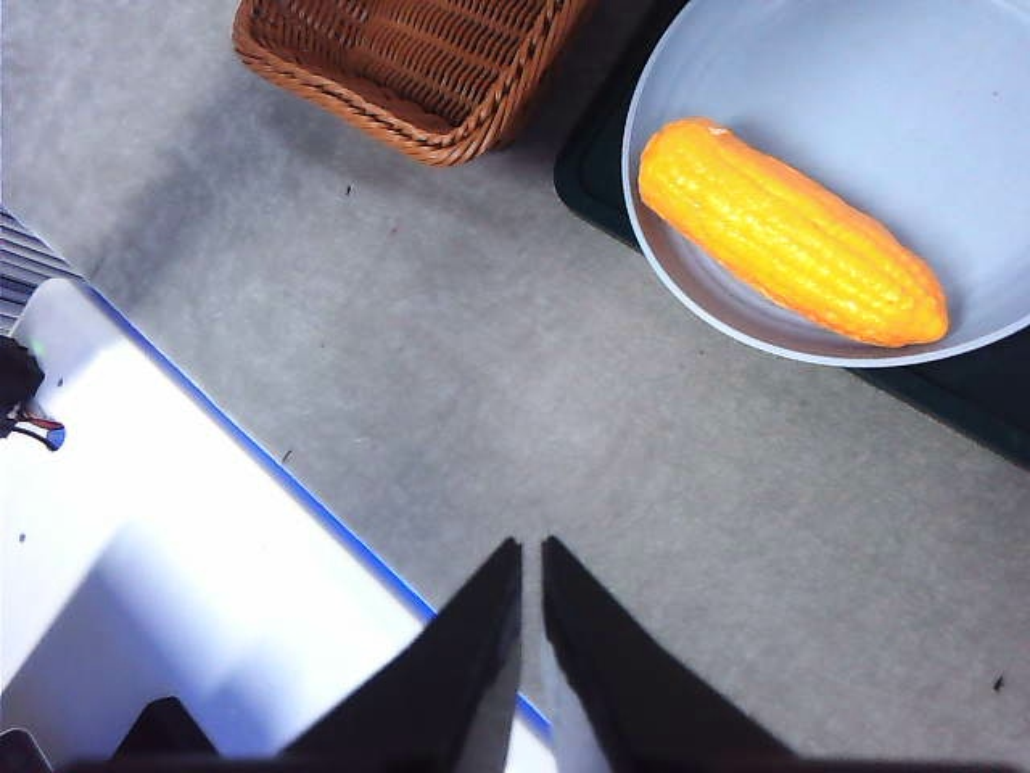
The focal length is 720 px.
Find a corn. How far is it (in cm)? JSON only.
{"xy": [816, 256], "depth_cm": 27.0}
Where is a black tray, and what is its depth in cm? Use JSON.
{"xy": [977, 390], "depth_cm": 27.9}
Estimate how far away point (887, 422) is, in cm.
29.3
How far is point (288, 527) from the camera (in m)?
0.397
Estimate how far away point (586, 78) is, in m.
0.380
